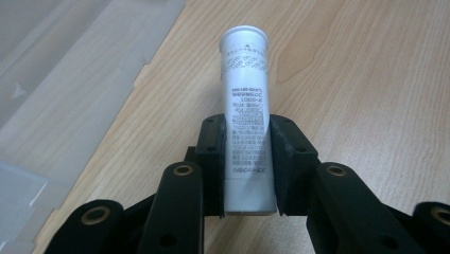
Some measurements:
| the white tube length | 8 centimetres. |
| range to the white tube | 9 centimetres. |
